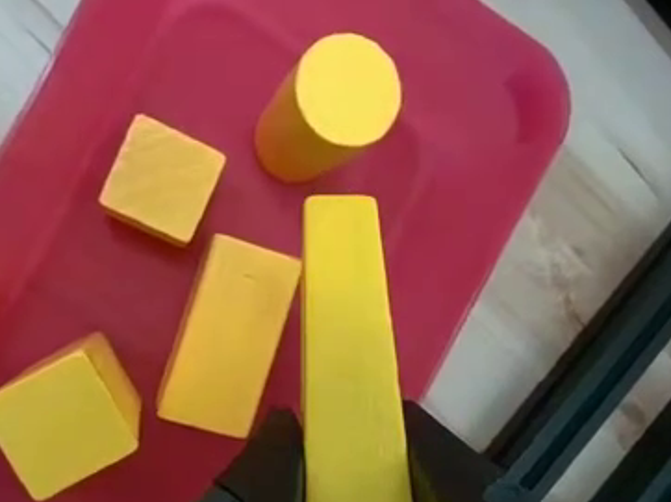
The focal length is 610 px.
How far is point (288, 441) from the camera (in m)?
0.090
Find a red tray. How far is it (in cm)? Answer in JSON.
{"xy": [50, 275], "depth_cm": 20.6}
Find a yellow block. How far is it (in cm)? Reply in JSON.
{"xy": [241, 301], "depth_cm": 18.6}
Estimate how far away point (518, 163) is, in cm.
17.9
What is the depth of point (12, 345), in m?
0.205
